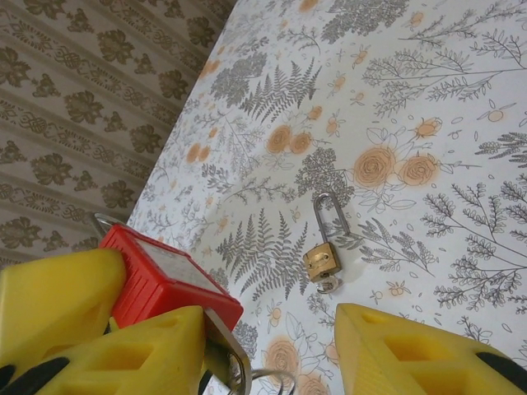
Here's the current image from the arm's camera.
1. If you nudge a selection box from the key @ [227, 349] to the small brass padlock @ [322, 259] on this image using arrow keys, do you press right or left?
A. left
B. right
B
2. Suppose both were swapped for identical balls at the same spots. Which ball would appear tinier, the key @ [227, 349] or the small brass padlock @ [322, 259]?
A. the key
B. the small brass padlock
B
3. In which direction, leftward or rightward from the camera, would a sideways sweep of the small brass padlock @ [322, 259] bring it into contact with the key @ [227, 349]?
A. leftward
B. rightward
A
